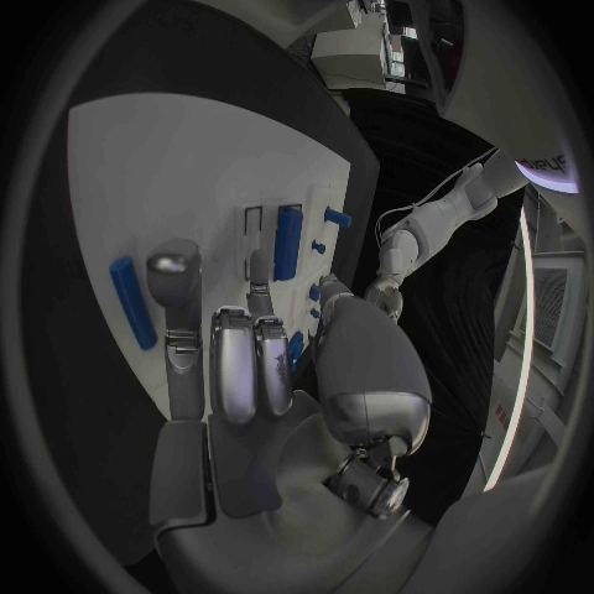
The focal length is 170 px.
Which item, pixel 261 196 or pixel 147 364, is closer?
pixel 147 364

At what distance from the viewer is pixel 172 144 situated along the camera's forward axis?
6.9cm

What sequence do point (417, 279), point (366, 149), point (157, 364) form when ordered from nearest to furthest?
1. point (157, 364)
2. point (366, 149)
3. point (417, 279)

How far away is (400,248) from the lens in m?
0.33

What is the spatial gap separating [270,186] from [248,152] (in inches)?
1.48

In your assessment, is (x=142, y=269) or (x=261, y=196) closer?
(x=142, y=269)

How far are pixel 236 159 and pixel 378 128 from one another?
56.20 inches

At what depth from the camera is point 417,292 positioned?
0.86 m

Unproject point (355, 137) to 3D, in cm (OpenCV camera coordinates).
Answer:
(13.4, -27.0, 28.0)

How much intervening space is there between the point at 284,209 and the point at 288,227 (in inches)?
0.56

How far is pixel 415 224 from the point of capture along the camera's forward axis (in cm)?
32.3

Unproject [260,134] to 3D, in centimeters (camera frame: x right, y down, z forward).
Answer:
(-2.8, -11.1, 11.6)

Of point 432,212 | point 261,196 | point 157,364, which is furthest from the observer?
point 432,212

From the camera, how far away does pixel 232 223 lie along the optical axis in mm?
129

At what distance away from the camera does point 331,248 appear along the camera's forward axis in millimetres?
336

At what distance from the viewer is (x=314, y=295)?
1.002ft

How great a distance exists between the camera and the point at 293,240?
0.16m

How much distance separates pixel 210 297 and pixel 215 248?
36 mm

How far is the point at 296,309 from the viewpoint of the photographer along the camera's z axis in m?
0.29

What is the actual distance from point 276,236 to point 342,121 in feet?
0.73

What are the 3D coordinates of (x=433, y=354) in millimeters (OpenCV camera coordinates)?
(832, 276, 755)

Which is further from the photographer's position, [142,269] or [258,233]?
[258,233]

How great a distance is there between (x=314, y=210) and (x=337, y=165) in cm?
9.6
